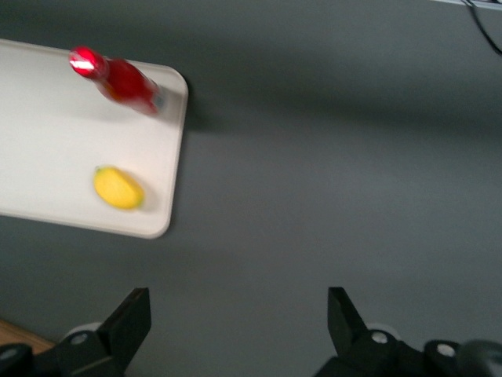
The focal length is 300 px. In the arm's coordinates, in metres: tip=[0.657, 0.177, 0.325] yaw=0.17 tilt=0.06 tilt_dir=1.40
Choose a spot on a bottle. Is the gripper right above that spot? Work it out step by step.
Bottle: pixel (118, 78)
Spot straight below the gripper: (245, 207)
Offset right in the image ≈ -0.136 m
Offset up in the image ≈ 0.167 m
Image right, in the arm's axes = (cos(yaw), sin(yaw)) = (cos(0.17), sin(0.17)) = (0.986, 0.169)
Image up, in the arm's axes = (-sin(yaw), cos(yaw)) = (-0.169, 0.986)
Move = offset right · image right + offset up · image up = -0.136 · (0.986, 0.169) + 0.167 · (-0.169, 0.986) = (-0.162, 0.142) m
Target = tip + move = (0.657, 0.177) + (-0.162, 0.142) = (0.495, 0.319) m
Distance to move = √((-0.162)² + 0.142²) = 0.215 m
Lined up (within 0.02 m)? 0.215 ≥ 0.02, so no
